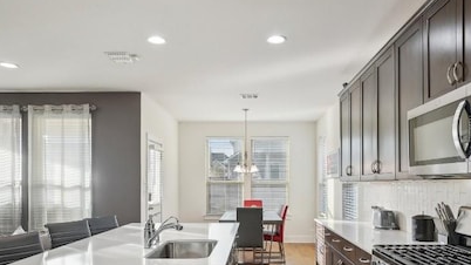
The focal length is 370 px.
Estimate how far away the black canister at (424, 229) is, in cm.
264.1
